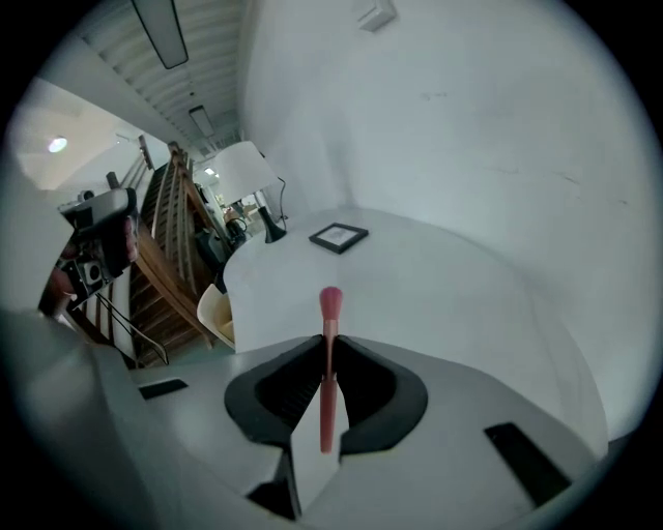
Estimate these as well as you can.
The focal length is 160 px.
### I want the one farther from the camera, the pink makeup brush @ (328,378) or the spot at (404,145).
The spot at (404,145).

### Does the spot at (309,316) appear deeper in the image than the spot at (200,245)?
Nope.

### what is distance between the spot at (371,318) and the pink makeup brush @ (328,378)
Answer in mm.
162 mm.

### which is nearer, the spot at (269,139) or the spot at (208,317)
The spot at (208,317).

